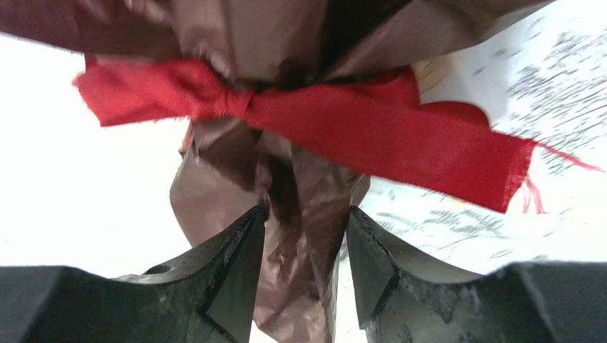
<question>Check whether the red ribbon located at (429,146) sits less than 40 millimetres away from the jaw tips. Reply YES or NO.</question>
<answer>NO</answer>
